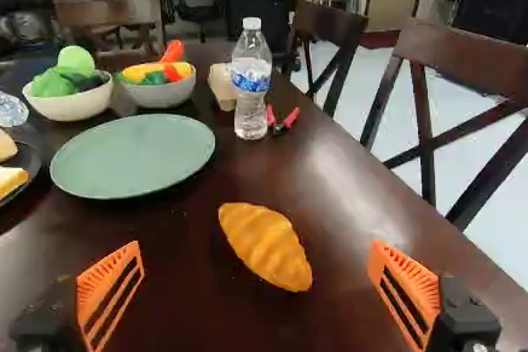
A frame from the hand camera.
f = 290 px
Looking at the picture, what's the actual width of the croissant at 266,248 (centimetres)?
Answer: approx. 6.4 cm
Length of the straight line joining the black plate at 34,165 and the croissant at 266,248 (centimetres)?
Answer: approx. 41.7 cm
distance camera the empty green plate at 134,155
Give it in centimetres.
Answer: approx. 48.6 cm
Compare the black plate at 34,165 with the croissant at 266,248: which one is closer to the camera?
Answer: the croissant
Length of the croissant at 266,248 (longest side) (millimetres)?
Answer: approx. 109 mm
